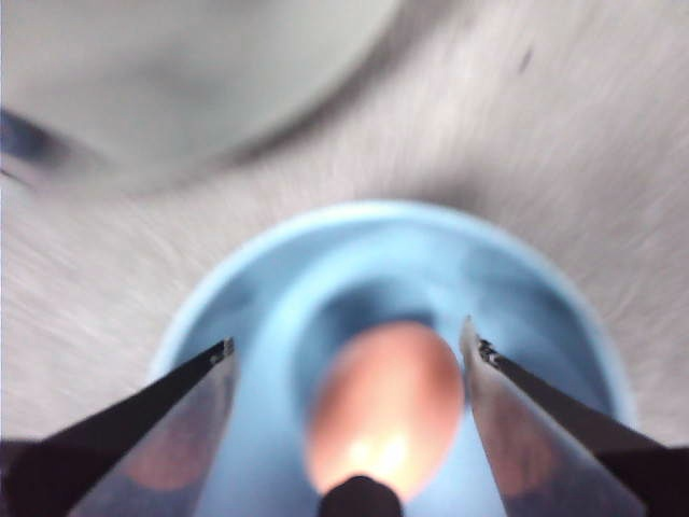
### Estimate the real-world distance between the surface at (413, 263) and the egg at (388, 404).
41 mm

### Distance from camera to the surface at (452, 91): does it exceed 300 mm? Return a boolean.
false

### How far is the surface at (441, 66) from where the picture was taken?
179 mm

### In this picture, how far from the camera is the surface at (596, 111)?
178 mm

